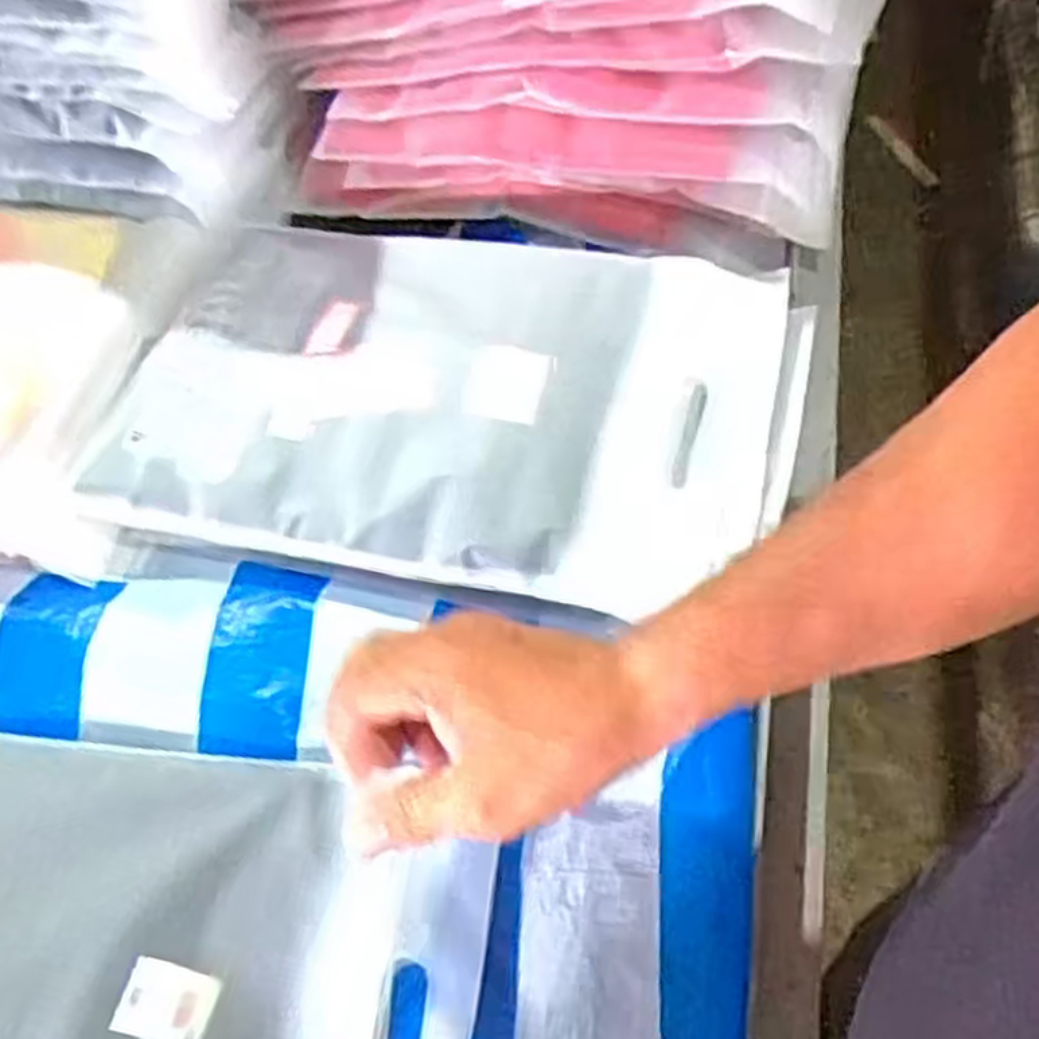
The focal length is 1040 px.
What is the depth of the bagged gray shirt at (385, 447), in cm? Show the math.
Edge pixels: (129, 384), (762, 492)
True size ≈ 37.0 cm
Size in pixels = sqrt((762 - 129)^2 + (492 - 384)^2) = 642 px
Depth = focal length * true size / size in pixels = 1040 * 37.0 / 642 = 59.9 cm
